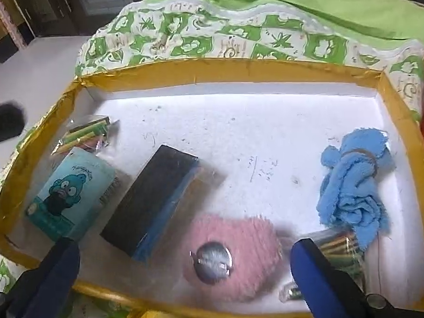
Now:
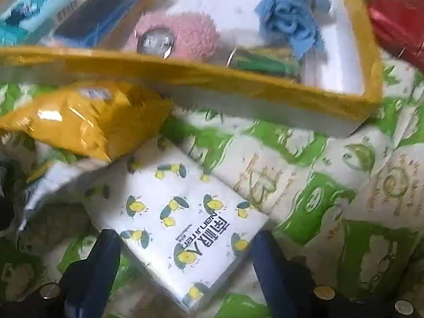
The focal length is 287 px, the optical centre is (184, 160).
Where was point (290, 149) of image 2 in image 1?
out of view
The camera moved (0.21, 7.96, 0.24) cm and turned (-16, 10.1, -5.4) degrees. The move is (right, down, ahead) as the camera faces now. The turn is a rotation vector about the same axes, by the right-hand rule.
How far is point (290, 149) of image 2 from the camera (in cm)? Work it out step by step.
Same point in image 1: out of view, so can't triangulate
Depth ≈ 14.9 cm
